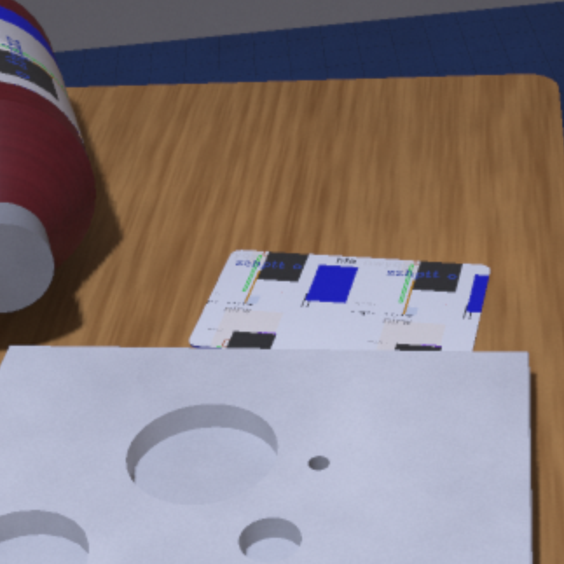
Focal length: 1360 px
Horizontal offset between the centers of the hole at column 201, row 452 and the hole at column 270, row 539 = 3.9 centimeters
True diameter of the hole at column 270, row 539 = 1.6 centimeters
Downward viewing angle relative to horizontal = 34 degrees
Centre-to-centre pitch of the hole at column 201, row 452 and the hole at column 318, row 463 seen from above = 3.2 centimeters
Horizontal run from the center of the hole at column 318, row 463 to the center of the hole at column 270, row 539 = 3.0 centimeters
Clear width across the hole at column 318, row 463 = 0.6 centimeters
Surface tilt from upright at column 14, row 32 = 52 degrees
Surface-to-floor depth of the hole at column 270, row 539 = 0.7 centimeters
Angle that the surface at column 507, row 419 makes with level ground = 0 degrees
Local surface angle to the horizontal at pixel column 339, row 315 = 0 degrees
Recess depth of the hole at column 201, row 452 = 0.8 centimeters
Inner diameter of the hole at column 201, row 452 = 4.1 centimeters
